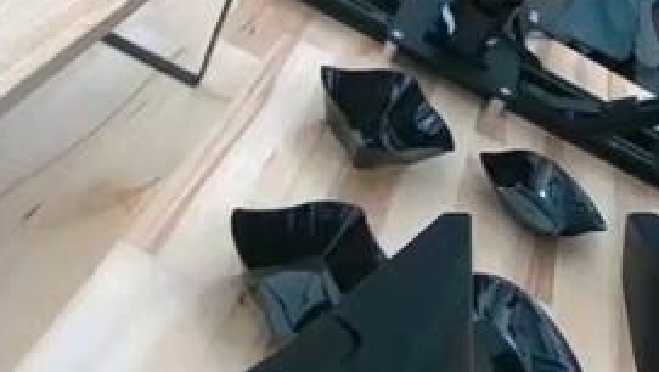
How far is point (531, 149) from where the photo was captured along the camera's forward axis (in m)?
0.670

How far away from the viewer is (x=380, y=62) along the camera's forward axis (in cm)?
68.5

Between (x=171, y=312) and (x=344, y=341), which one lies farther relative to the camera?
(x=171, y=312)

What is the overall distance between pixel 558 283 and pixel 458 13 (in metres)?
0.266

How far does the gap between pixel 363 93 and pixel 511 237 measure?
0.153 metres

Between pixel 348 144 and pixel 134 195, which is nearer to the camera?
pixel 134 195

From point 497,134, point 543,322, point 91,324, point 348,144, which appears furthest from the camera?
point 497,134

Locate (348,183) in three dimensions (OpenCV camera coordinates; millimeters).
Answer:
(15, -2, 560)

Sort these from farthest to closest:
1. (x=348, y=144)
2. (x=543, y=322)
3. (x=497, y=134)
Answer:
1. (x=497, y=134)
2. (x=348, y=144)
3. (x=543, y=322)

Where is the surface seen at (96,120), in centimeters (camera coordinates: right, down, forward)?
(-14.0, -4.2, 51.9)

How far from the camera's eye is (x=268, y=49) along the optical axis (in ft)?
2.087

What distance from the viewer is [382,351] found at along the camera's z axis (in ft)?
0.226

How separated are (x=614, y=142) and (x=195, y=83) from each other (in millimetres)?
375

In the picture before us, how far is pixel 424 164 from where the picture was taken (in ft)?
1.986

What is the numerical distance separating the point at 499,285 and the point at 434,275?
0.426m

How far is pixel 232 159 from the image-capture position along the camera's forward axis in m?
0.536

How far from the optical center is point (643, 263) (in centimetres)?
9.2

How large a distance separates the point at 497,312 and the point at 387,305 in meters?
0.419

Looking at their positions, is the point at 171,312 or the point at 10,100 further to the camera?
the point at 171,312

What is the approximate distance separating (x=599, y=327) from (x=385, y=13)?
0.341 metres

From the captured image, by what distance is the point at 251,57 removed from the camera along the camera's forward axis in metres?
0.623

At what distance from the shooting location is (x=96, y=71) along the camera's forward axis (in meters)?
0.551

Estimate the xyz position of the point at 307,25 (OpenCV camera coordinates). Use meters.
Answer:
(-0.017, -0.138, 0.684)
